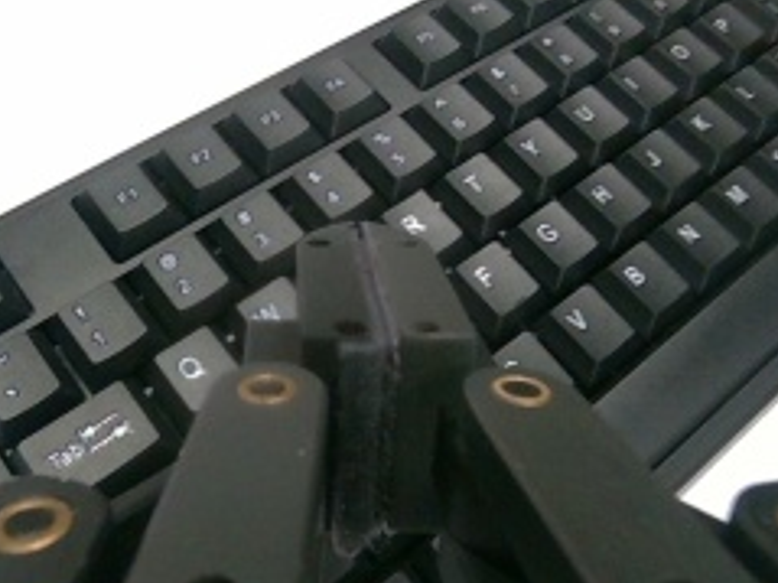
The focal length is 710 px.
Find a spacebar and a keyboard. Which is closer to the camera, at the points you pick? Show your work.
Spacebar: pixel (659, 405), depth ≈ 14.0 cm
Keyboard: pixel (672, 144), depth ≈ 16.8 cm
Comparison: 14.0 < 16.8
Closer: spacebar
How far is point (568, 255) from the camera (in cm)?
15.1
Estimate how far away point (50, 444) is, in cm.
12.4
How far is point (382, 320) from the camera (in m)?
0.09
